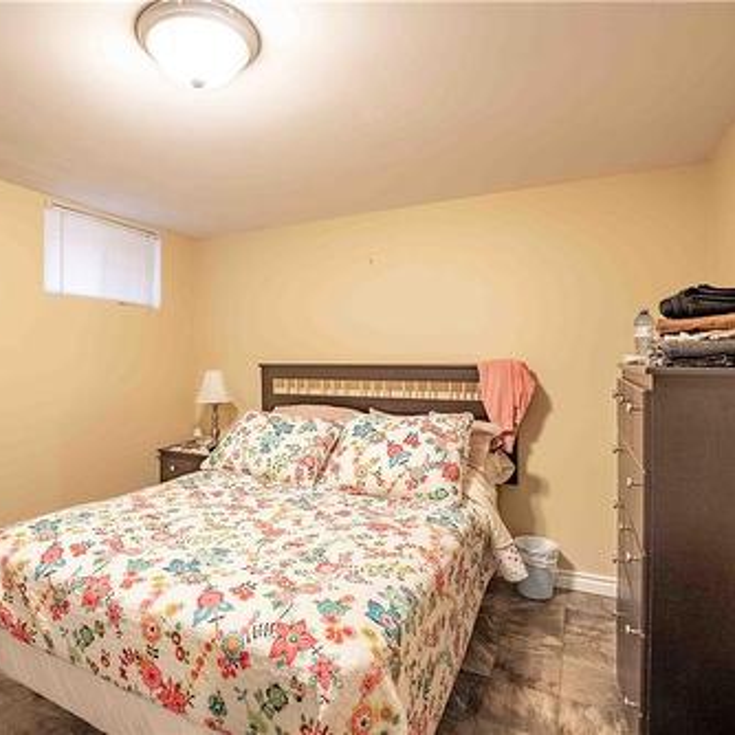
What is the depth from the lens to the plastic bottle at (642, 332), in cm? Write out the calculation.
Edges: (645, 308), (643, 356)
Real size across the view ≈ 18.0 cm
Size in the image = √((645 − 643)² + (356 − 308)²) = 48 px
Focal length ≈ 490 px
Distance from the camera = focal length × real size ÷ size in the image = 490 × 18.0 ÷ 48 = 183.8 cm
